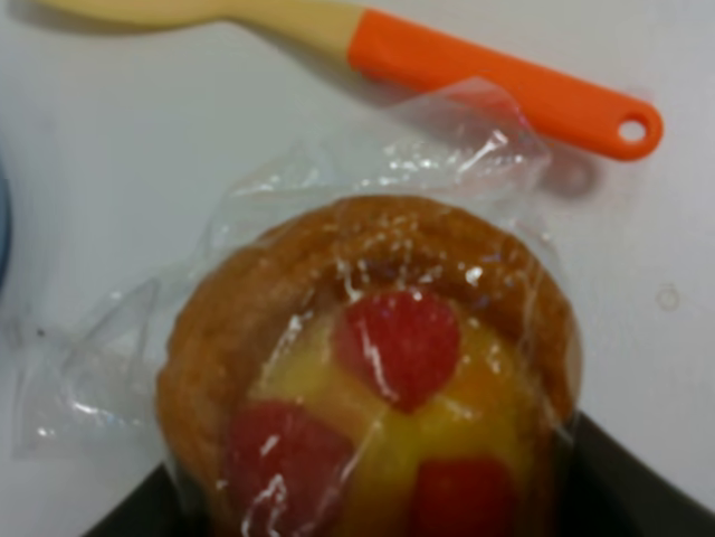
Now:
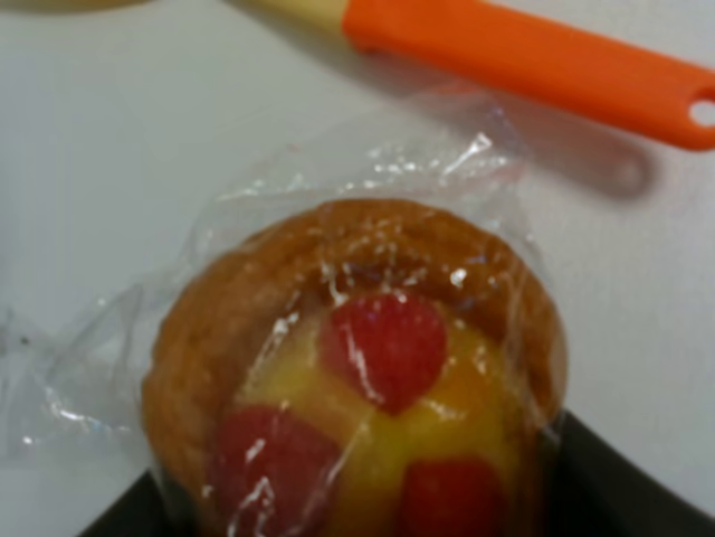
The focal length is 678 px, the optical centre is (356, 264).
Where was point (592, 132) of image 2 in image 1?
[548, 144]
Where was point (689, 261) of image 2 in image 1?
[623, 246]
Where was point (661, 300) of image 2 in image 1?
[602, 276]
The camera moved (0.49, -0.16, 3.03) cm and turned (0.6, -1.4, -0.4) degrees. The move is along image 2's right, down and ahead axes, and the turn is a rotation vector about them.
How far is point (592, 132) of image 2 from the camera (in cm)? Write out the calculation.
In image 1: (548, 144)
Lens distortion: small
With the camera's turn undone = (548, 144) rotated by (-0.6, 1.4, 0.4) degrees = (566, 152)
Disparity in x = 566 - 592 = -26 px
Pixels from centre = 566 - 356 = 210 px
Depth = (focal length * move right - pixels from centre * move ahead) / disparity = (678 * 0.49 - 210 * 3.03) / (-26) = (332.22 - 636.3) / (-26) = -304.08 / (-26) = 11.7 cm
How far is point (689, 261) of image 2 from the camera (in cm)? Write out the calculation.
In image 1: (623, 246)
Lens distortion: small
With the camera's turn undone = (623, 246) rotated by (-0.6, 1.4, 0.4) degrees = (642, 255)
Disparity in x = 642 - 689 = -47 px
Pixels from centre = 642 - 356 = 286 px
Depth = (focal length * move right - pixels from centre * move ahead) / disparity = (678 * 0.49 - 286 * 3.03) / (-47) = (332.22 - 866.58) / (-47) = -534.36 / (-47) = 11.4 cm
